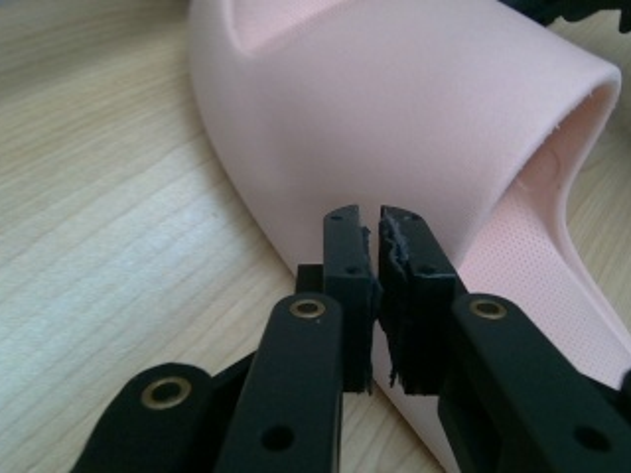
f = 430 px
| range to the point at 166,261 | 13.8 cm |
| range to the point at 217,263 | 14.3 cm |
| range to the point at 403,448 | 14.3 cm |
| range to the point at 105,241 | 13.4 cm |
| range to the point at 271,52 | 13.2 cm |
